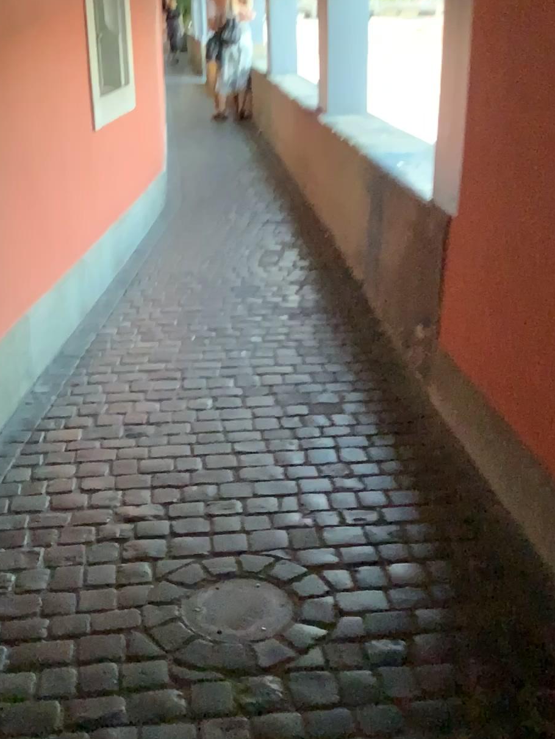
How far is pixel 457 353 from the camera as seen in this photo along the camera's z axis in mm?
3107

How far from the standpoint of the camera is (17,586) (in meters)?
2.30

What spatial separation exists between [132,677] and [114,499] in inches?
30.5

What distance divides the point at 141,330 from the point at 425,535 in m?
1.89

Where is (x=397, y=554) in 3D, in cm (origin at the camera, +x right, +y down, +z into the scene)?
(30, 46, 242)

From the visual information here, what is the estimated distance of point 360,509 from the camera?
8.64 feet

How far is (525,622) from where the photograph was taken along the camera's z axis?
2.16 m

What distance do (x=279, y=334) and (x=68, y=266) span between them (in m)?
0.93

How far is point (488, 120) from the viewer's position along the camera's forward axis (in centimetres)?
272

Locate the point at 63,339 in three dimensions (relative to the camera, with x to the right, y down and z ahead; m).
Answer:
(-0.86, -0.12, 3.89)

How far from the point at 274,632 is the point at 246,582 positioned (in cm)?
20

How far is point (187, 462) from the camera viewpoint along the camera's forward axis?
290 centimetres

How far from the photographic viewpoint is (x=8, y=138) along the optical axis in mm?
3208

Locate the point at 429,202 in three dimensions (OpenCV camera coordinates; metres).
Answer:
(0.58, -0.64, 3.73)

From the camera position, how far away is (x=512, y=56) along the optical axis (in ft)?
8.30

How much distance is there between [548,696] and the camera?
1946mm
